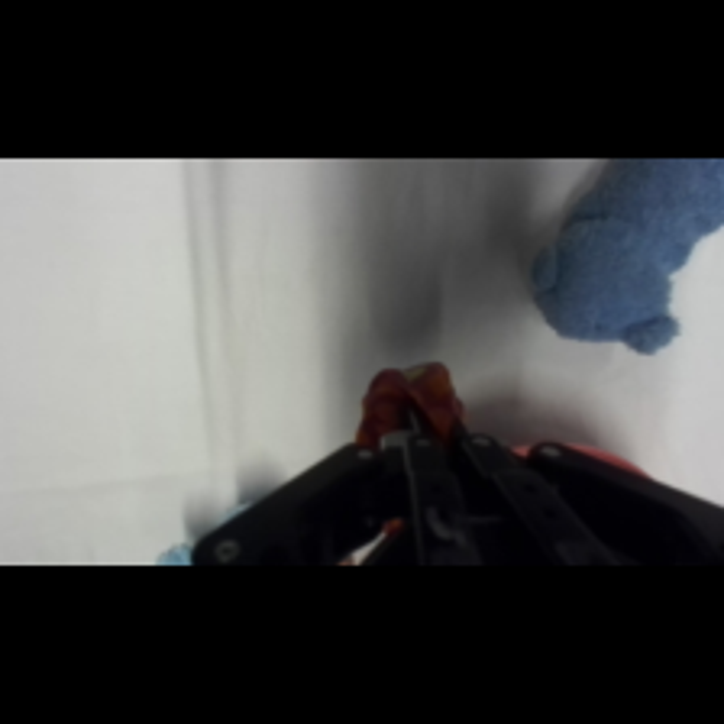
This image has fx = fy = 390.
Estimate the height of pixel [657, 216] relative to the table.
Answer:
4.8 cm.
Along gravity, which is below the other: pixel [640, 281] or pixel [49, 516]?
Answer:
Pixel [49, 516].
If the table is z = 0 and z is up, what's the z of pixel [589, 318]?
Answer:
6.6 cm.
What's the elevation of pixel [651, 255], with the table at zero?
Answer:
5.2 cm.
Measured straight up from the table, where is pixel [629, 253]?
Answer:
5.8 cm.
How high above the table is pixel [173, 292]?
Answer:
0.0 cm.
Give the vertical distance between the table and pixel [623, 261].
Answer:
6.2 cm.
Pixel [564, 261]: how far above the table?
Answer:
5.6 cm.
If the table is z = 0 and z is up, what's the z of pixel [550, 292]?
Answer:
5.6 cm.
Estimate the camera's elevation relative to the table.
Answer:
28.8 cm.
